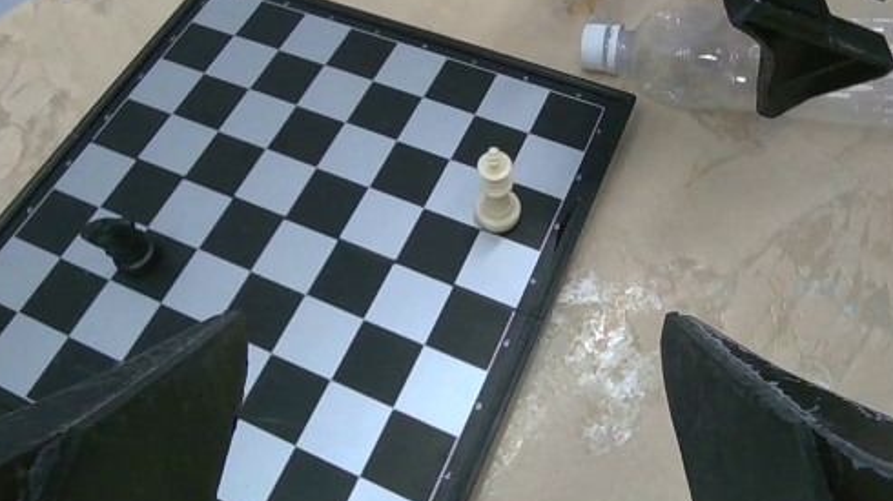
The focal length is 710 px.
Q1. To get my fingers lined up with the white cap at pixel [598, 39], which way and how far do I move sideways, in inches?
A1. Something like 3.1 inches right.

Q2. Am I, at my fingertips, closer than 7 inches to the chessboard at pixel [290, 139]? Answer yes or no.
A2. no

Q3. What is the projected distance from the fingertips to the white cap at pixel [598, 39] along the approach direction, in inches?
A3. I'd say 11.9 inches.

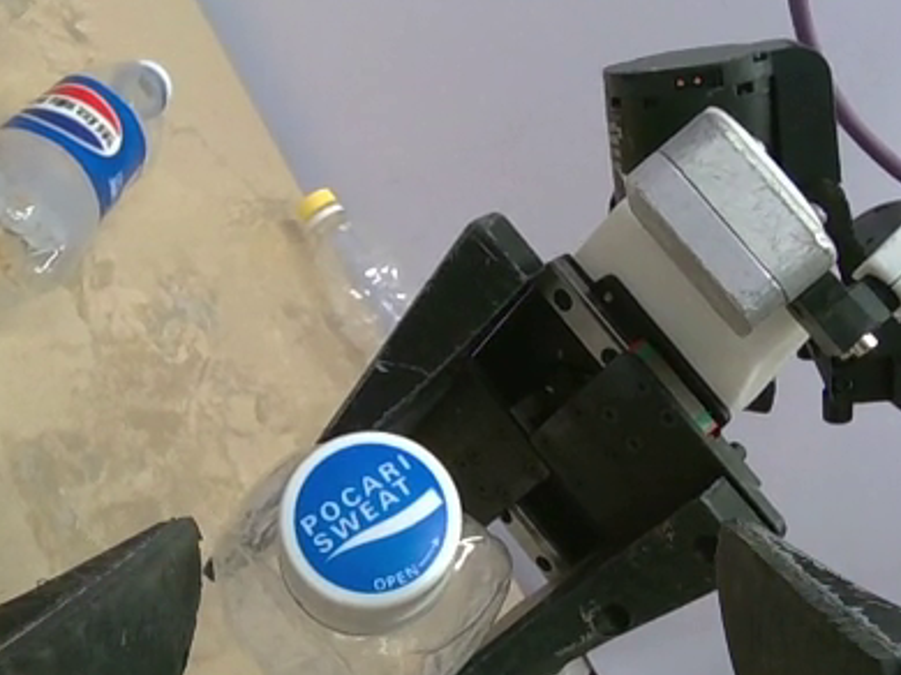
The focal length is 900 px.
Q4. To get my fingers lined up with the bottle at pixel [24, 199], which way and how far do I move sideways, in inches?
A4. Something like 7.4 inches left.

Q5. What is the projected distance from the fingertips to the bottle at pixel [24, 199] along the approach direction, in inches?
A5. I'd say 8.9 inches.

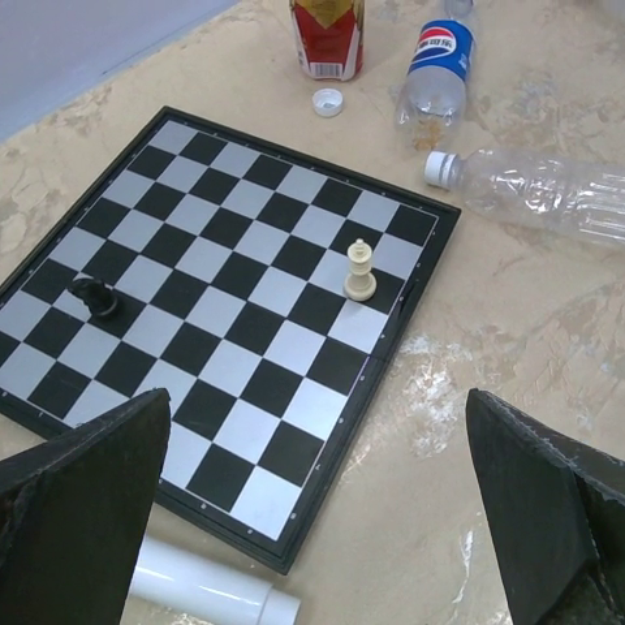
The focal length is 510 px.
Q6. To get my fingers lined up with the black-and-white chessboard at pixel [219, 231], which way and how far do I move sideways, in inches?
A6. Something like 3.8 inches left.

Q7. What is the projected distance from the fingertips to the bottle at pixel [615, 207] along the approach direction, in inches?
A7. I'd say 9.6 inches.

